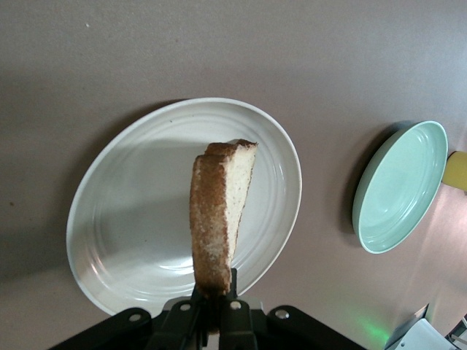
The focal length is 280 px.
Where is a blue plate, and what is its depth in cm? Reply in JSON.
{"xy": [398, 187], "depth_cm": 42.5}
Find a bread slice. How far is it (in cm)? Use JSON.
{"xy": [221, 176], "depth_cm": 11.4}
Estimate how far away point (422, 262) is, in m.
0.61
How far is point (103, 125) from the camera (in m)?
0.19
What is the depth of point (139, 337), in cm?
10.5
